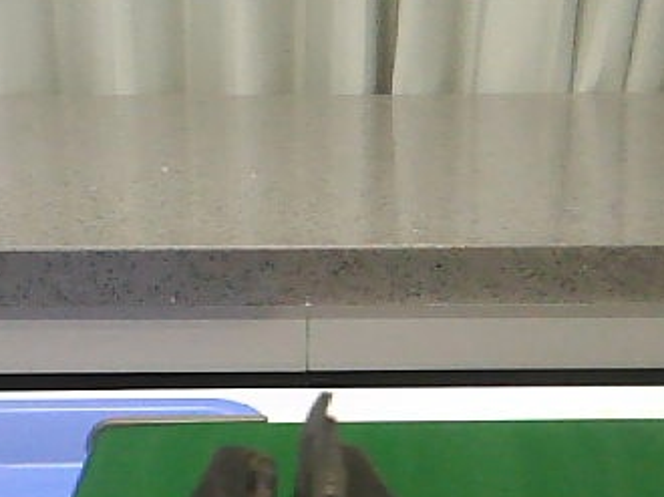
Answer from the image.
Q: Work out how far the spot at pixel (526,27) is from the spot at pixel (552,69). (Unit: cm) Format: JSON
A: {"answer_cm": 5.7}
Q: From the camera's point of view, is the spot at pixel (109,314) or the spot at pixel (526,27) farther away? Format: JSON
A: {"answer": "spot at pixel (526,27)"}
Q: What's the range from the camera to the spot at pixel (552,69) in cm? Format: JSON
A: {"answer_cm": 115.3}
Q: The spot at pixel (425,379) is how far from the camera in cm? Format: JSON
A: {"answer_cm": 63.6}
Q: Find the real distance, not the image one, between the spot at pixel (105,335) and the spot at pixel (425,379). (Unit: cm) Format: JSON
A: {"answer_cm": 20.7}
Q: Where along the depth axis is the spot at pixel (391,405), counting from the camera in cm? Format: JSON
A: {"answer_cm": 60.5}
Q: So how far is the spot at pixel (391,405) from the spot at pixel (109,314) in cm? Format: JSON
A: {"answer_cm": 18.5}
